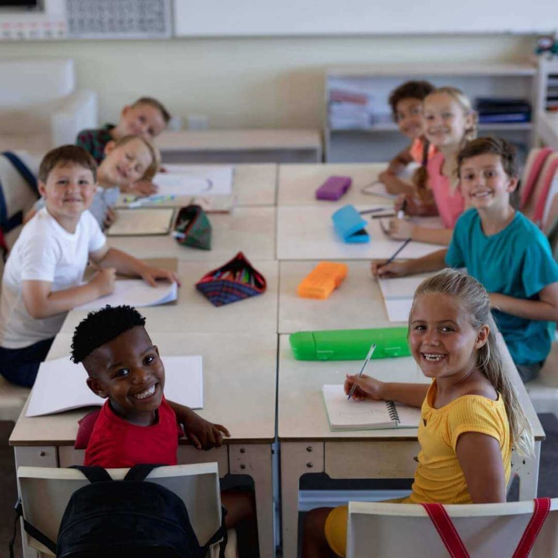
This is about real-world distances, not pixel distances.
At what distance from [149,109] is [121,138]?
42 cm

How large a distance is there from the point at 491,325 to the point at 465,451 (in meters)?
0.29

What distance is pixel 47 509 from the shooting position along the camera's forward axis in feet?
5.34

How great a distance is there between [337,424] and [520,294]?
2.68 ft

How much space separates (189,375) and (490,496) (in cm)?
81

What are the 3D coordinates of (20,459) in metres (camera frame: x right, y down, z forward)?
(-0.56, 0.39, 1.88)

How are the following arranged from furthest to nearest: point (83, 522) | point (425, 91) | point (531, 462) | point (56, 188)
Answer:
point (425, 91) > point (56, 188) > point (531, 462) > point (83, 522)

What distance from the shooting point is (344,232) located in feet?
9.78

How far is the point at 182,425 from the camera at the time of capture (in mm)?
1943

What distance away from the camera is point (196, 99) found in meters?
5.60

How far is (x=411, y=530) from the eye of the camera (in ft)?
4.79

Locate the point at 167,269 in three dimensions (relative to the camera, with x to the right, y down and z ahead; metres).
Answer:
(-0.35, -0.03, 2.70)

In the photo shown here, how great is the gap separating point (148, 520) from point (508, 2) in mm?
4580

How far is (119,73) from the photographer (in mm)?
5535

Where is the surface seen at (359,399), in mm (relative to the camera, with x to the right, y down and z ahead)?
(182, 272, 1975)

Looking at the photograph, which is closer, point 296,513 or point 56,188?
point 296,513

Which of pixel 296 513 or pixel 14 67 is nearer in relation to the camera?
pixel 296 513

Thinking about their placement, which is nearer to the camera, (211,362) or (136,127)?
(211,362)

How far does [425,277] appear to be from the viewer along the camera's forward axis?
8.79 ft

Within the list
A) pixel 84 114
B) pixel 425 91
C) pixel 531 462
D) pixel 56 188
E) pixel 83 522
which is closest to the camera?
pixel 83 522

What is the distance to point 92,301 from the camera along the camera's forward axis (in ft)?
8.18

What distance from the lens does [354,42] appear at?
5445mm

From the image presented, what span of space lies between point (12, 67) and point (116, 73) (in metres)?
0.64
